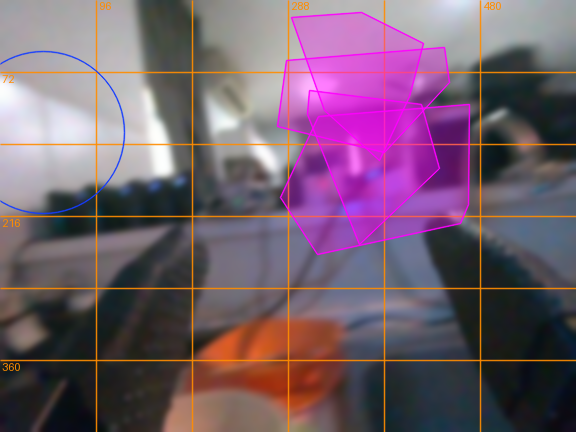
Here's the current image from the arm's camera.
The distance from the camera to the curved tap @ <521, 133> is 0.42 metres.
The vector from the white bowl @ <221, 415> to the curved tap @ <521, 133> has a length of 0.44 metres.
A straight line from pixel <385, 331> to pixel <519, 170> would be 0.33 metres long.
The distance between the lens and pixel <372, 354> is 0.53 metres.
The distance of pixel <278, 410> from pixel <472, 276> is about 0.25 metres.
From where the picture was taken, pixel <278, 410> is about 0.29 metres away.
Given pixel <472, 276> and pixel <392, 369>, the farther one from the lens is pixel <392, 369>.
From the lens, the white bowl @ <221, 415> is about 0.32 metres away.
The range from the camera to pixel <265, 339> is 0.54 metres.
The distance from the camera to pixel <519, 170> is 0.40 metres.
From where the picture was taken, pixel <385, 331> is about 0.60 metres away.
